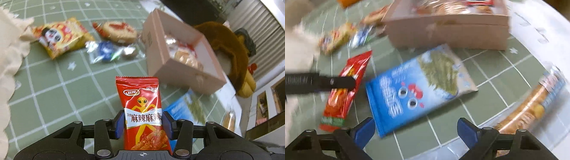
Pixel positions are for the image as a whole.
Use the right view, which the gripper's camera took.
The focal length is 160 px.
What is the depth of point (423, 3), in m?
0.324
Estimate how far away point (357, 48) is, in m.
0.330
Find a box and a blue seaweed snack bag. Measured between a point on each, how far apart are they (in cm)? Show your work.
Box: pixel (447, 32), depth ≈ 23.3 cm
Blue seaweed snack bag: pixel (418, 87), depth ≈ 22.4 cm
Difference across the image ≈ 9.6 cm
Depth difference = 23.3 - 22.4 = 0.9 cm
Distance = sqrt(difference across the image^2 + depth difference^2) = sqrt(9.6^2 + 0.9^2) = 9.6 cm
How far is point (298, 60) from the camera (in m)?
0.340
